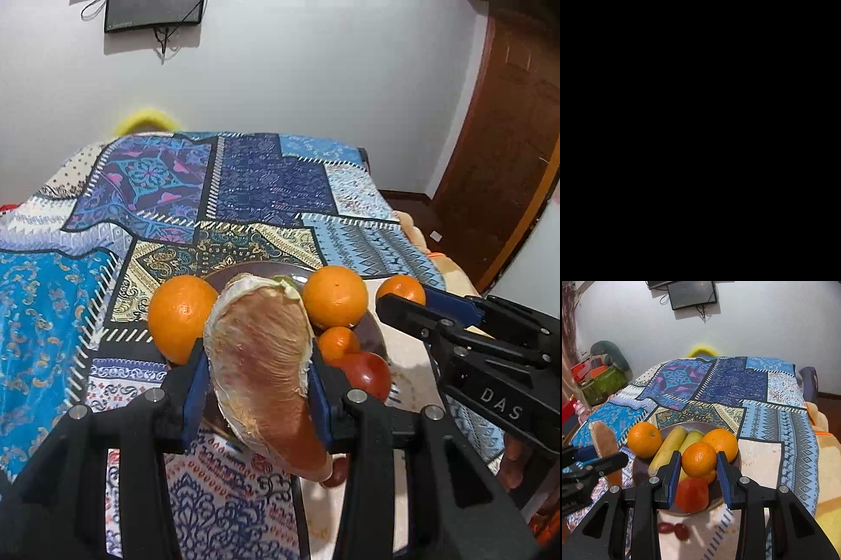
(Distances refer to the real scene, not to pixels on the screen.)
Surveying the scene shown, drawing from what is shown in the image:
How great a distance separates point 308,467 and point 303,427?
25mm

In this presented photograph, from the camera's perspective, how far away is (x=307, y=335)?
9.6 centimetres

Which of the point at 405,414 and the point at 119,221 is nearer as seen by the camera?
the point at 405,414

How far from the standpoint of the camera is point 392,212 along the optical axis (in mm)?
449

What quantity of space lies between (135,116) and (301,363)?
1254 mm

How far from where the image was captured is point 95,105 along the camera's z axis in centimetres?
74.5

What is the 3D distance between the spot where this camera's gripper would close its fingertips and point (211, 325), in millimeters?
39

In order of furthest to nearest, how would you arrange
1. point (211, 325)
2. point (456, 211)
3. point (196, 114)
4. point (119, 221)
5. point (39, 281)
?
point (456, 211) > point (196, 114) > point (119, 221) > point (39, 281) > point (211, 325)

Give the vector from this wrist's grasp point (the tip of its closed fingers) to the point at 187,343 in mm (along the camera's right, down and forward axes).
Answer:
(-47, 7, 29)

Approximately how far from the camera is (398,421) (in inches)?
2.64

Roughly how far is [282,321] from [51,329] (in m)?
0.231

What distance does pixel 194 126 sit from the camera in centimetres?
103.1

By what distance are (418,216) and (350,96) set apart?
1.050 meters

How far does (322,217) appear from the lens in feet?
1.320

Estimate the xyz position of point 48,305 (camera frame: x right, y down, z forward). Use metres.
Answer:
(-0.224, 0.026, 0.183)

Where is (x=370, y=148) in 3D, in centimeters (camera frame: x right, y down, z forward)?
(58.5, -81.9, 146.1)

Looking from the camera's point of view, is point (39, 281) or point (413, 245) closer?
point (39, 281)

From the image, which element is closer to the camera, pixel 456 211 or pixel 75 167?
pixel 75 167

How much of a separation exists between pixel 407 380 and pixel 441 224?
204.1 centimetres

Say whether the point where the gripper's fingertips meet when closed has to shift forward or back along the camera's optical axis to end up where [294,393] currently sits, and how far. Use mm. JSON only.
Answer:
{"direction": "back", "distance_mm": 31}

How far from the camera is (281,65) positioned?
0.930 m

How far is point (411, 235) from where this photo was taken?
0.457 meters

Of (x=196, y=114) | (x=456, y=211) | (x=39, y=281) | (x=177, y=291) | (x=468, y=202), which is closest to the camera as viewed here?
(x=177, y=291)

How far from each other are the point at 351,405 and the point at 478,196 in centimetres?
208.9

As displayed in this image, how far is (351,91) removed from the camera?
44.15 inches

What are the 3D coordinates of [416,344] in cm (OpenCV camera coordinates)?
(15.4, 7.1, 26.2)

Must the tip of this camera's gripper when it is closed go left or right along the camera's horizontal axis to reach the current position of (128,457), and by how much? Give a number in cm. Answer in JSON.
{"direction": "left", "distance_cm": 2.4}
